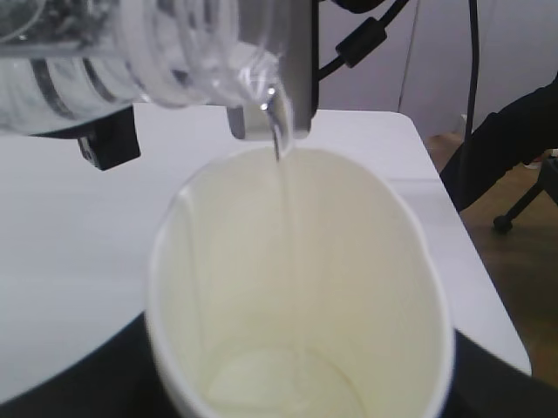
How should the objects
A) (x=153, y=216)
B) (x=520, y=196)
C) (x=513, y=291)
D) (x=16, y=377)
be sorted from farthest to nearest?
(x=520, y=196), (x=513, y=291), (x=153, y=216), (x=16, y=377)

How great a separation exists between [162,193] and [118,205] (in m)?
0.039

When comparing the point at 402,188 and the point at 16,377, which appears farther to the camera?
the point at 402,188

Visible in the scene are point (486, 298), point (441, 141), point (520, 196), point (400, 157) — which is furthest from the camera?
point (441, 141)

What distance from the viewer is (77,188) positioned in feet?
1.299

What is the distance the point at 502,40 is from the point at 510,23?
58mm

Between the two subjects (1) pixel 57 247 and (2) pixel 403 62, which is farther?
(2) pixel 403 62

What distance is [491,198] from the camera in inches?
57.95

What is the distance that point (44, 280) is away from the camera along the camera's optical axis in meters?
0.299

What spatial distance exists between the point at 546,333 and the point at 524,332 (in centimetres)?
5.0

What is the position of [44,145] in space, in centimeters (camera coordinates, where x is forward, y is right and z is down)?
(46.4, -25.2, -5.3)

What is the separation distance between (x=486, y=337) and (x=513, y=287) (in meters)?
1.012

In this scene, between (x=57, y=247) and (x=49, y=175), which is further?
(x=49, y=175)

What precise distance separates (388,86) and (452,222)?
141.8cm

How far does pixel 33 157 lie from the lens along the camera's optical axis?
442 millimetres

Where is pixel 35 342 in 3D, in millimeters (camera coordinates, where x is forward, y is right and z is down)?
(257, -145, 88)

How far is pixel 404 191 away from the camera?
0.398 metres

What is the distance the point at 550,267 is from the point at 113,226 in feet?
4.049

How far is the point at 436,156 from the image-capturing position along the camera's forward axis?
5.424 feet

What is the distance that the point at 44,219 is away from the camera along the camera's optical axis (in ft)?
1.171

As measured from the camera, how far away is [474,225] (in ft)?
4.428

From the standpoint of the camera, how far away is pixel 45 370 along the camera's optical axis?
0.241 meters

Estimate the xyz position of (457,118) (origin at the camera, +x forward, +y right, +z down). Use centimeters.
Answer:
(174.5, 72.0, -30.7)
